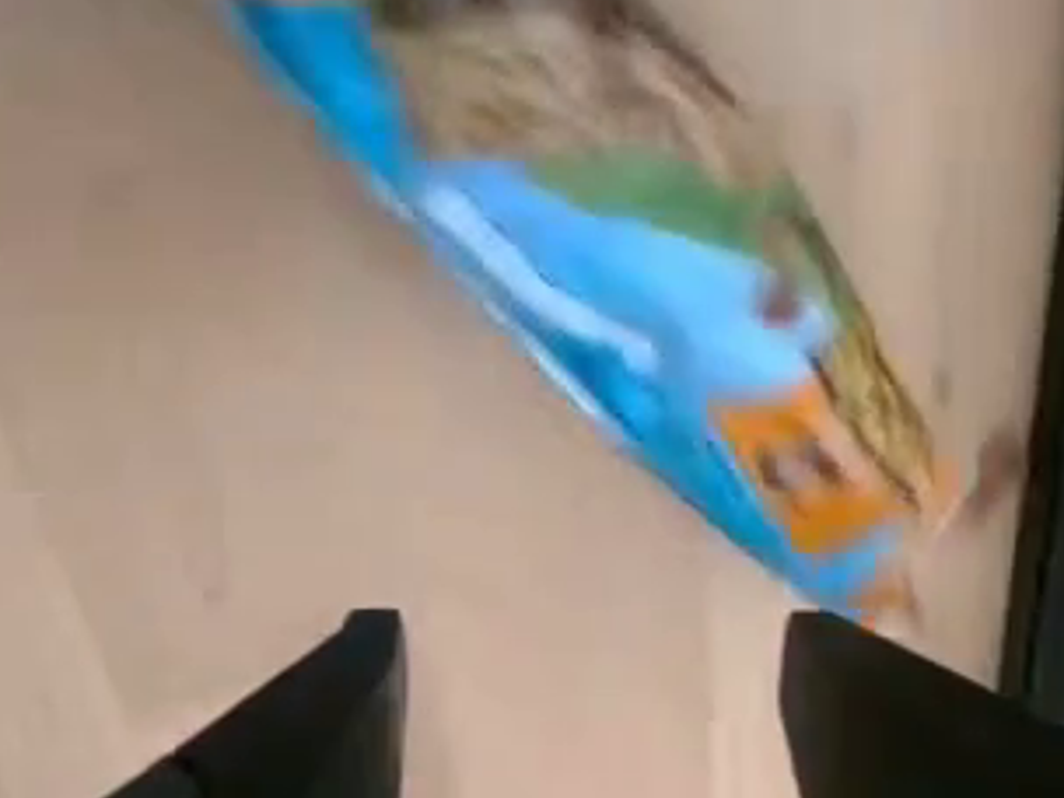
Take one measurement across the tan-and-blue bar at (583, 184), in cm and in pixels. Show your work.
Actual size ~ 4.2 cm
Edges: (472, 288), (710, 66)
Size in pixels = sqrt((710 - 472)**2 + (288 - 66)**2) = 325 px
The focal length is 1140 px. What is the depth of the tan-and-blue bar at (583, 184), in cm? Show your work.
Distance = focal length * actual size / size in pixels = 1140 * 4.2 / 325 = 14.7 cm
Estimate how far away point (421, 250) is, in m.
0.148
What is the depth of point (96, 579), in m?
0.156
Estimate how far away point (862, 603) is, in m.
0.182
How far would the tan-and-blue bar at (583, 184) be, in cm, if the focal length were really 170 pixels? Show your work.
Distance = focal length * actual size / size in pixels = 170 * 4.2 / 325 = 2.2 cm
